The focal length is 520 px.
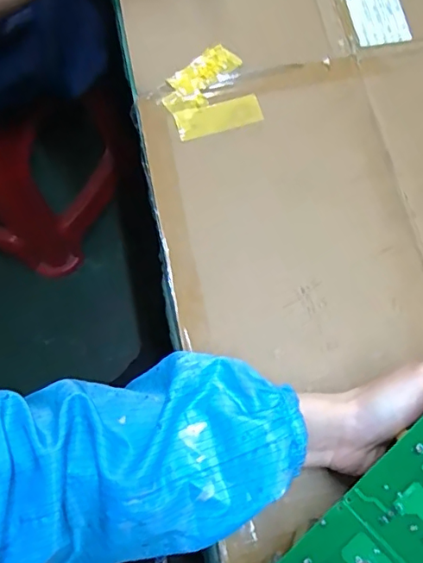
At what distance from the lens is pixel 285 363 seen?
0.384m

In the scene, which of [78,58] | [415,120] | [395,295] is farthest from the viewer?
[78,58]

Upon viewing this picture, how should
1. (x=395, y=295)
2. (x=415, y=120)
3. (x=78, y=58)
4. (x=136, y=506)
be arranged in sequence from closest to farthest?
(x=136, y=506) → (x=395, y=295) → (x=415, y=120) → (x=78, y=58)

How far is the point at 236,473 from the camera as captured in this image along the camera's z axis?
310 millimetres

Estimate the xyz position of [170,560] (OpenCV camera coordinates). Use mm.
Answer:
(-45, 309, 567)

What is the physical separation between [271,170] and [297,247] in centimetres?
7.2

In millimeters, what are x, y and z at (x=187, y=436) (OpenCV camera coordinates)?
(-15, 98, 322)

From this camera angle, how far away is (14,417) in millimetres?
332

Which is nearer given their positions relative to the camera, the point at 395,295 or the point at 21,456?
the point at 21,456

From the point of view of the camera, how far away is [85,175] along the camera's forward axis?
3.452 feet

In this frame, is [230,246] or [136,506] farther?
[230,246]

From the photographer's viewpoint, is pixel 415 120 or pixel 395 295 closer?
pixel 395 295

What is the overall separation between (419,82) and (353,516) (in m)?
0.376

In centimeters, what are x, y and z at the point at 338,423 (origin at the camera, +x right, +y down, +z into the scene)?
(7.9, 8.8, 31.6)

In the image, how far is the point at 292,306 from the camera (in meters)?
0.394

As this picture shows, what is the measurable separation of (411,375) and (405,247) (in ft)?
0.449

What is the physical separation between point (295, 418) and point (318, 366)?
7.6 cm

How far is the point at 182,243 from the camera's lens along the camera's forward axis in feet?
1.365

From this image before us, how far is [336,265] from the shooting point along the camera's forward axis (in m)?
0.404

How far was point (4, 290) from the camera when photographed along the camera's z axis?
3.826ft

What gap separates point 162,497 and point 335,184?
10.89 inches

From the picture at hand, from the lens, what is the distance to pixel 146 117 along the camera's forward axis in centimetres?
45.3

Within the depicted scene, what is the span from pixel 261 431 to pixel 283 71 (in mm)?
323
